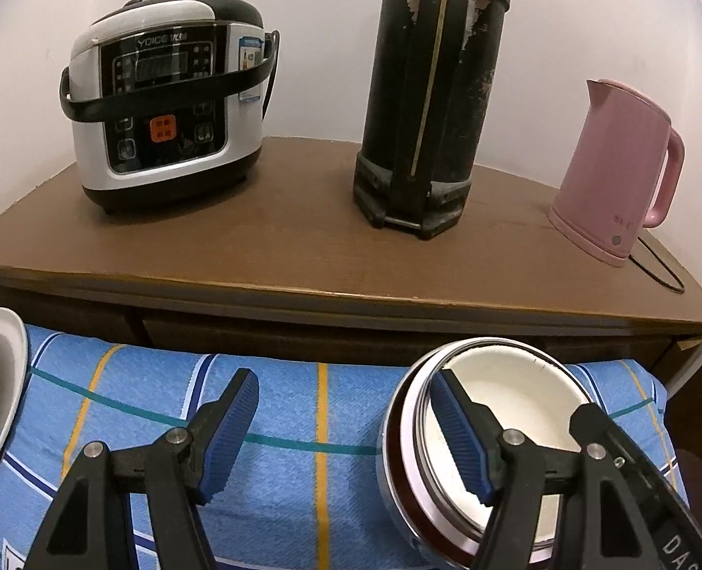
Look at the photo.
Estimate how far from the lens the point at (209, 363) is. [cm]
18.6 cm
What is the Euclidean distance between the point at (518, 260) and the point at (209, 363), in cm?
27.1 cm
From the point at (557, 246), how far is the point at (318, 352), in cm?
29.5 cm
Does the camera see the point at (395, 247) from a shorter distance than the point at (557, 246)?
Yes
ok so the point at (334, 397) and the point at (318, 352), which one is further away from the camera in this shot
The point at (318, 352)
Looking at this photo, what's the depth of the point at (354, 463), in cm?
15.1 cm
